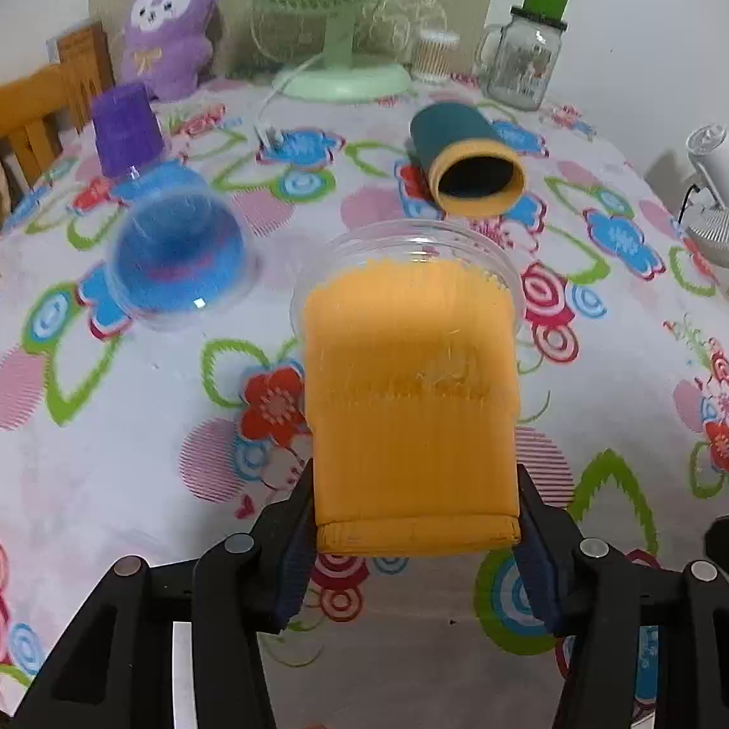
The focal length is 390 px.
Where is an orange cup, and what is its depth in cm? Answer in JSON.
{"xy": [415, 406], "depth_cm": 8.4}
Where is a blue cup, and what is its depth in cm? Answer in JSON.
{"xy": [177, 253], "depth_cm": 20.0}
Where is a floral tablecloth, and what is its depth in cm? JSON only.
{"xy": [88, 432], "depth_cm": 14.6}
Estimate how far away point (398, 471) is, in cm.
7.9
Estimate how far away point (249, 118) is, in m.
0.319
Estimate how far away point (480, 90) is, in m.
0.441
